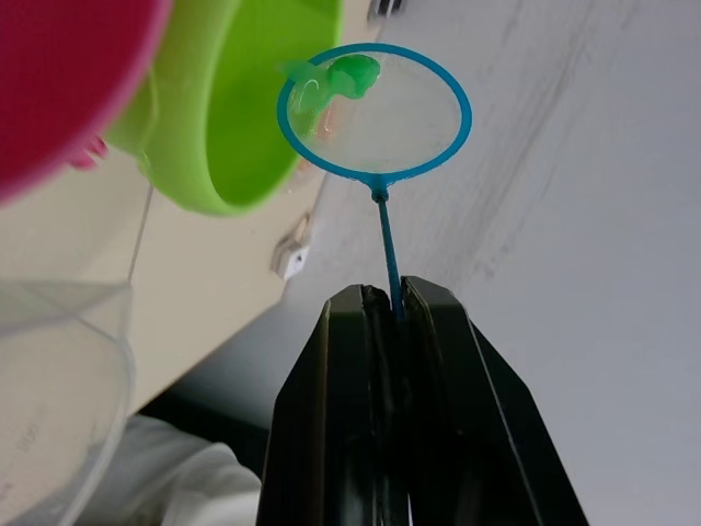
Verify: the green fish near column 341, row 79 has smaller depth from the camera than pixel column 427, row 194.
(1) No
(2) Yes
(2)
